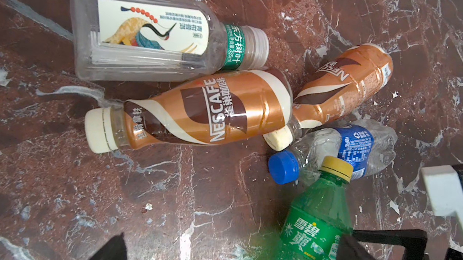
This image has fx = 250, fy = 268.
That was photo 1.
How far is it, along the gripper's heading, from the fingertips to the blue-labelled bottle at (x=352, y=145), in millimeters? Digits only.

160

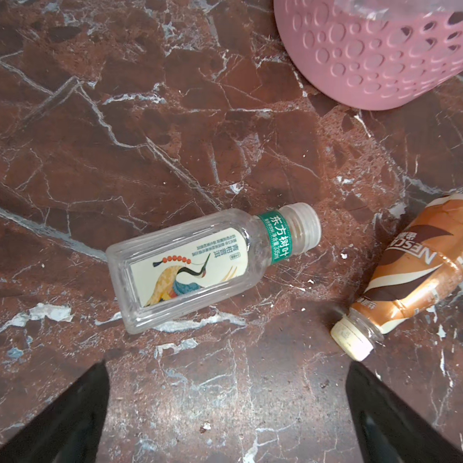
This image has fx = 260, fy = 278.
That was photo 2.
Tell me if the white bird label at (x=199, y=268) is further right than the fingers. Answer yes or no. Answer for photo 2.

no

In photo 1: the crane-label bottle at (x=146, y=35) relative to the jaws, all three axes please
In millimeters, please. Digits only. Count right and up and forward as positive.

-55, 55, 110

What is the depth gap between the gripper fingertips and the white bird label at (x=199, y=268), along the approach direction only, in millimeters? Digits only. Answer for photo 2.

81

